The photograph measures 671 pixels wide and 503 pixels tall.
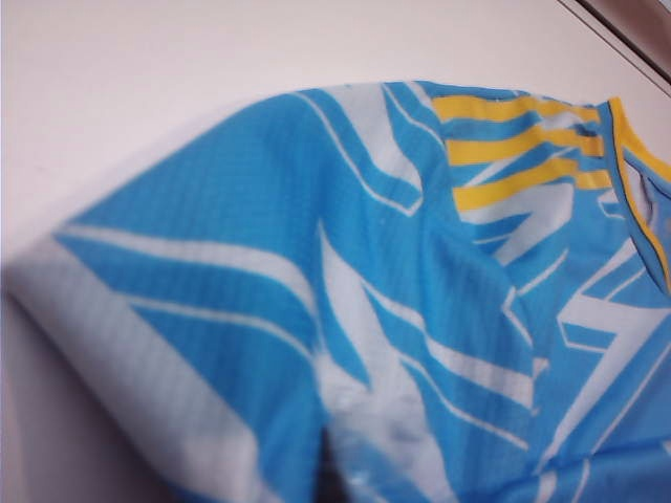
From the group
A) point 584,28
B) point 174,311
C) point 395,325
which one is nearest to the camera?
point 174,311

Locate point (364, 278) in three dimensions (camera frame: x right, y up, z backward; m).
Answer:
(0.005, -0.007, -0.129)

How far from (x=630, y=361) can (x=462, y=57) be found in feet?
0.499

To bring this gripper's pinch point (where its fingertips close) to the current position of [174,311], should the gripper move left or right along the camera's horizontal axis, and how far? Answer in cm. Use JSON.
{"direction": "left", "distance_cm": 2.4}

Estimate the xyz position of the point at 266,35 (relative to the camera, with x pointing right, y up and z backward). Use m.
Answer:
(-0.024, 0.067, -0.148)

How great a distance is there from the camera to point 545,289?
6.44 inches

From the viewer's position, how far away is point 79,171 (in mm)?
104

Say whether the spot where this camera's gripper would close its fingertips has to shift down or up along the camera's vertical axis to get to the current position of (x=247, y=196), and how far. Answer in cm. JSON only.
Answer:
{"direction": "up", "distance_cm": 5.1}

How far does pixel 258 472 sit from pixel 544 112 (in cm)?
21.1

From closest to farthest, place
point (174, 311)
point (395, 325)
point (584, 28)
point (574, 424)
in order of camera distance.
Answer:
point (174, 311) < point (395, 325) < point (574, 424) < point (584, 28)

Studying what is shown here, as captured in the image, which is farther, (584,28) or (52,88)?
(584,28)

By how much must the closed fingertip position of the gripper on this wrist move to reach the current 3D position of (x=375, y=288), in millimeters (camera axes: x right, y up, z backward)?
(18, 28, -35)

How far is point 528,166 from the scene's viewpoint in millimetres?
194

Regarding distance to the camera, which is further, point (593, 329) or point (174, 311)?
point (593, 329)

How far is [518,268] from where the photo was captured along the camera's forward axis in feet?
0.527

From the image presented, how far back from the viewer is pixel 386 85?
0.544ft

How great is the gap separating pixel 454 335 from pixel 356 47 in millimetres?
107

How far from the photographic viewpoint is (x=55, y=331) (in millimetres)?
92

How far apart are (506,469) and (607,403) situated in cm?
7.5

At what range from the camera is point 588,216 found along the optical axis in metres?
0.228

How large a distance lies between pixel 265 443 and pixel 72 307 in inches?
1.75

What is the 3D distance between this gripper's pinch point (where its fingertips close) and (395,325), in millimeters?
46

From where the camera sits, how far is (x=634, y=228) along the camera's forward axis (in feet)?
0.816

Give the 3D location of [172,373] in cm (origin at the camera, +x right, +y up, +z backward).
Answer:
(-3.2, -2.3, -8.9)

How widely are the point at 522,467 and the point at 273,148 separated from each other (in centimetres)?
11.7

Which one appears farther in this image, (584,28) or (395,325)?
(584,28)

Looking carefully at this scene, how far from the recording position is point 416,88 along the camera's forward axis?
0.580 feet
